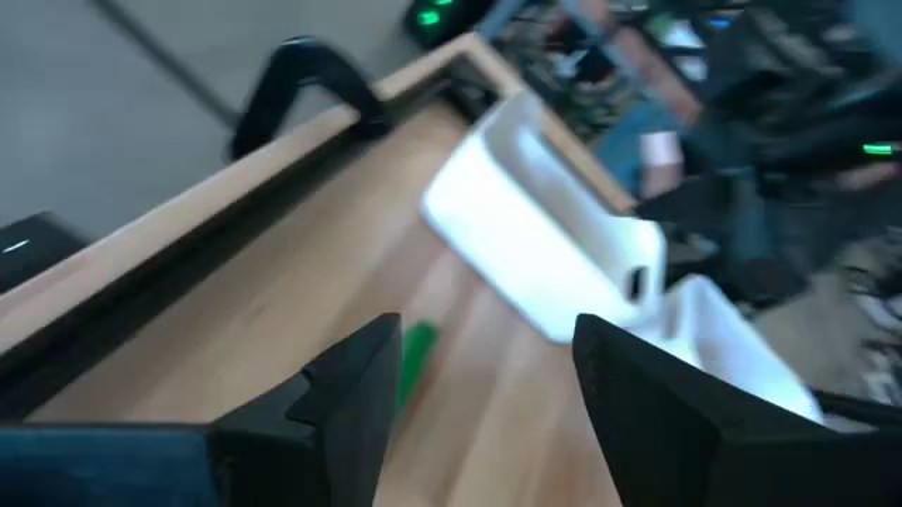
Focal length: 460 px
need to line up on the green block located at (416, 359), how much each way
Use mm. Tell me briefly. Roughly 33 millimeters left and 93 millimeters down.
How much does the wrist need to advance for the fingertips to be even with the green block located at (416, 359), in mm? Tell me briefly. 135 millimeters from the fingertips.
